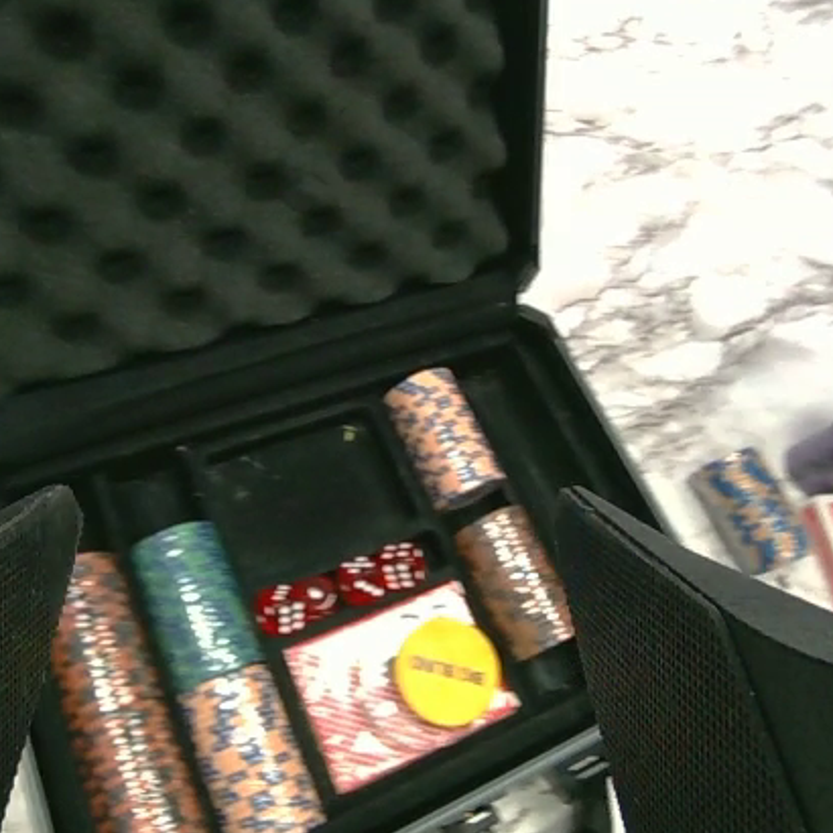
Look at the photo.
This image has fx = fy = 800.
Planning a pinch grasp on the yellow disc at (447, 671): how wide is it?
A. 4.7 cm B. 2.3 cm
A
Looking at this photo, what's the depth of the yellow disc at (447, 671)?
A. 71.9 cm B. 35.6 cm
B
